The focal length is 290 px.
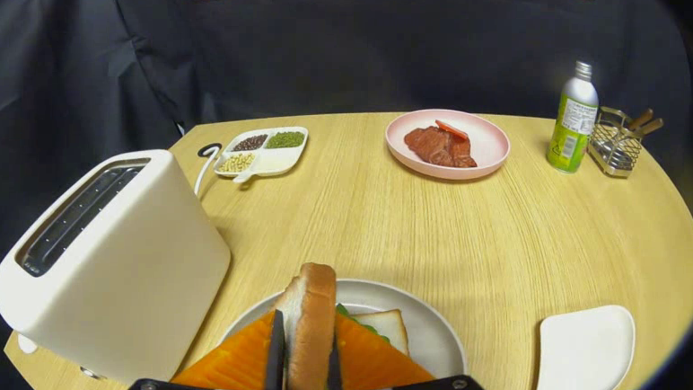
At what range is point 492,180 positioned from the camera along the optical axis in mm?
392

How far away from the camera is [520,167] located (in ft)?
1.340

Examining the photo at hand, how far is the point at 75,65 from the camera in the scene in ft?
1.613

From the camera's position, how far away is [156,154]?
20.3 cm

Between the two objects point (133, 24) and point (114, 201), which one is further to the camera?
point (133, 24)

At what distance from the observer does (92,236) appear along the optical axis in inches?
4.90

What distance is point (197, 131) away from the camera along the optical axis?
0.667m

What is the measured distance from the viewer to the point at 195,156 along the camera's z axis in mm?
542

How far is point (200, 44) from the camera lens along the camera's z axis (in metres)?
0.682

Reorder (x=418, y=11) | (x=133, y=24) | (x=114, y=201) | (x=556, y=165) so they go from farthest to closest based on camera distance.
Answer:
(x=133, y=24)
(x=418, y=11)
(x=556, y=165)
(x=114, y=201)

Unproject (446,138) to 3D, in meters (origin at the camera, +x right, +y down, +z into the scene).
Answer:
(0.153, -0.096, 0.421)

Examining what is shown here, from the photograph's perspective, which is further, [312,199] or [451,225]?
[312,199]

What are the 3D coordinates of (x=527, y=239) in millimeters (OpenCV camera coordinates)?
(212, 57, 292)

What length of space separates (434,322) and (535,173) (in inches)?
12.98

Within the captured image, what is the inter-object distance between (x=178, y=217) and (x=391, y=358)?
19.5 cm

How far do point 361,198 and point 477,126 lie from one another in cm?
27.9

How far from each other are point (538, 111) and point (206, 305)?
777 millimetres

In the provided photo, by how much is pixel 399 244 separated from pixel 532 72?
574mm

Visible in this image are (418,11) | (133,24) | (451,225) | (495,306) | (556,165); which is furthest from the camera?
(133,24)

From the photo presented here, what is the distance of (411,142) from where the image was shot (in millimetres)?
464

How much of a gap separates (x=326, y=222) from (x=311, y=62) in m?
0.514

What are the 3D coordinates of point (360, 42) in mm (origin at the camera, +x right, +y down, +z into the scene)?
(44, -396, 589)
